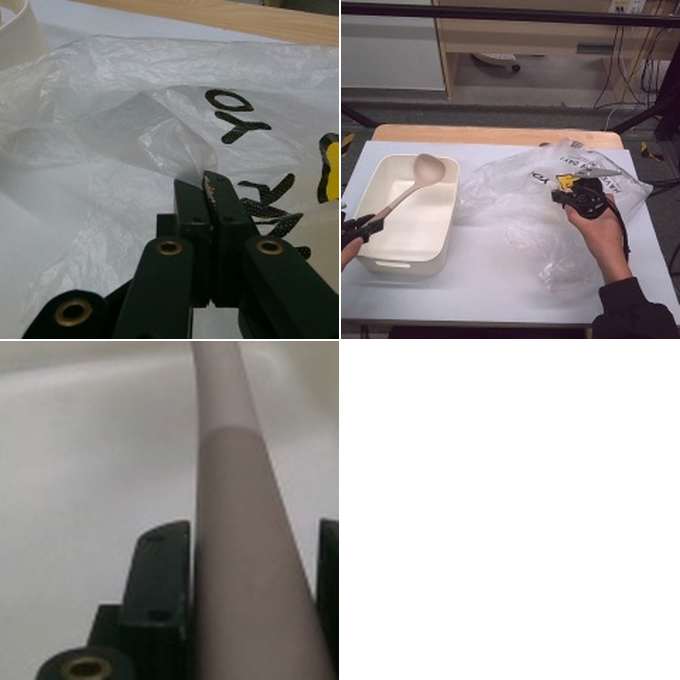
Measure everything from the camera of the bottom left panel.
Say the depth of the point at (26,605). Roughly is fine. The z-distance from the camera to the point at (26,605) is 0.22 m.
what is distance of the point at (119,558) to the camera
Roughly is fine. In this image, the depth of the point at (119,558) is roughly 0.24 m.
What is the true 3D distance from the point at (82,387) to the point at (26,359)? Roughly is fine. The point at (82,387) and the point at (26,359) are 0.03 m apart.
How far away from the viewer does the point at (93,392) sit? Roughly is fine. In this image, the depth of the point at (93,392) is roughly 0.29 m.
